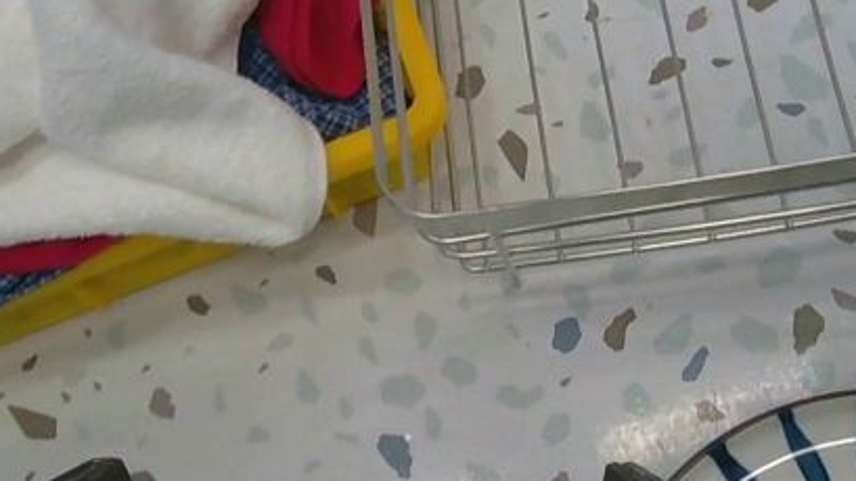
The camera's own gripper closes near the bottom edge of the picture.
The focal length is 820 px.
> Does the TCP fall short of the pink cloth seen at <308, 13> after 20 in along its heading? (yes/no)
No.
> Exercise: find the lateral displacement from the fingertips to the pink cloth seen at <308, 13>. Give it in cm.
About 3.3 cm to the left.
